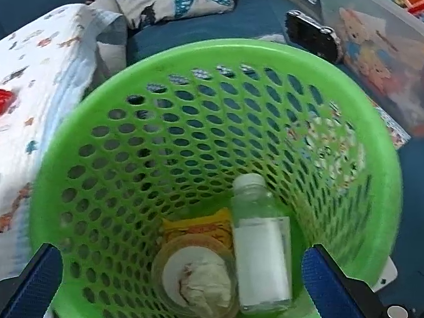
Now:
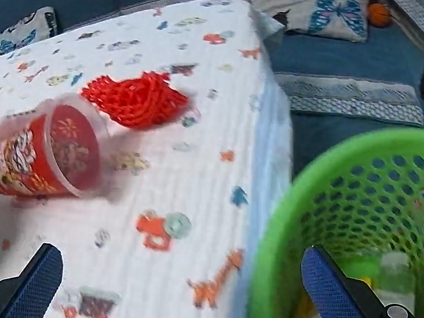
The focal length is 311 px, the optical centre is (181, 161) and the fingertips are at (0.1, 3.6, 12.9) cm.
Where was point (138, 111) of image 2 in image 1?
out of view
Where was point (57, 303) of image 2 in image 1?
out of view
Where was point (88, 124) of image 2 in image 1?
out of view
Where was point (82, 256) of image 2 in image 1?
out of view
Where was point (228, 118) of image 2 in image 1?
[36, 96]
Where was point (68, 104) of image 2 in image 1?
out of view
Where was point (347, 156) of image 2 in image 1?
[113, 87]
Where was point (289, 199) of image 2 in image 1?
[58, 134]
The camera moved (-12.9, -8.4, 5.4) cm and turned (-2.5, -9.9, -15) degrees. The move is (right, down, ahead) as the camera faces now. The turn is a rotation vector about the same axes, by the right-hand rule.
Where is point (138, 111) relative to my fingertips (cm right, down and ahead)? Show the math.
Same point in image 1: out of view, so can't triangulate
Estimated depth: about 29.1 cm
Right of the camera: about -4.2 cm
Down from the camera: about -4.7 cm
From the fingertips = (right, down, depth) - fingertips = (-4.2, -4.7, 29.1) - (0.1, 3.6, 12.9) = (-4.3, -8.3, 16.2) cm
Between the fingers? no
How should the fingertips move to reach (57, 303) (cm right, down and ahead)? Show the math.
Same point in image 1: out of view, so can't triangulate
Estimated depth: about 21.5 cm
Right of the camera: about -10.0 cm
Down from the camera: about 11.4 cm
From the fingertips = (right, down, depth) - fingertips = (-10.0, 11.4, 21.5) - (0.1, 3.6, 12.9) = (-10.1, 7.8, 8.6) cm
Between the fingers? no
